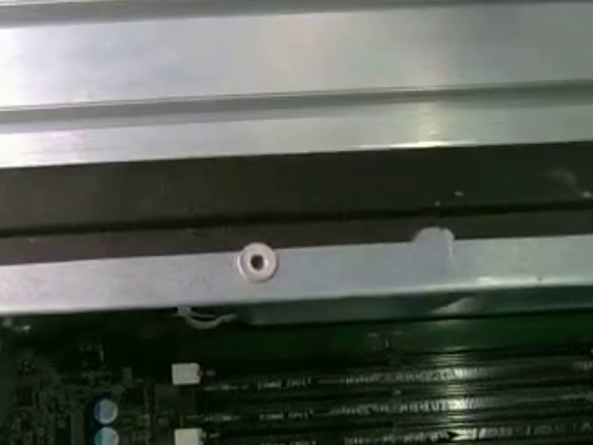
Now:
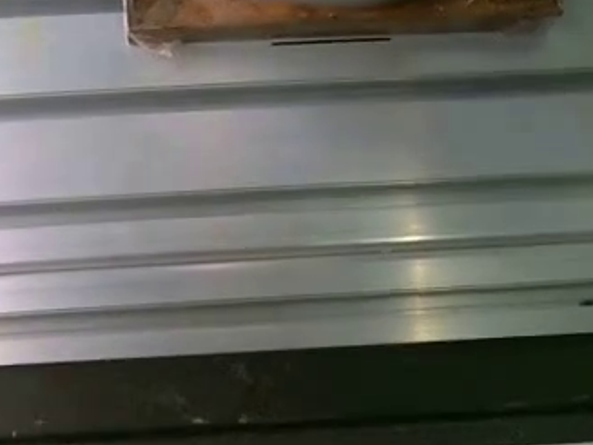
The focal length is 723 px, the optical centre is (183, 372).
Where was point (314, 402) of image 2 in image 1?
out of view
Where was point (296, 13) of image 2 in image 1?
out of view
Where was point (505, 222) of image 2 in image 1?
out of view
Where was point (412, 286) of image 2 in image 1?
hidden
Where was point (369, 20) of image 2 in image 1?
out of view
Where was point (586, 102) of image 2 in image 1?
out of view
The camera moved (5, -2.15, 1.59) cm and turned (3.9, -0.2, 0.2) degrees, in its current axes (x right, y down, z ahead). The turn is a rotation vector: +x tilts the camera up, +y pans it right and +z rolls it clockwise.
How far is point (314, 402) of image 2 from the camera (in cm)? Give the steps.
Match in image 1: out of view, so can't triangulate
Depth by eye ≈ 7.6 cm
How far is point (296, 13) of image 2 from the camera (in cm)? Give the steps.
Match in image 1: out of view, so can't triangulate
Depth by eye ≈ 25.5 cm
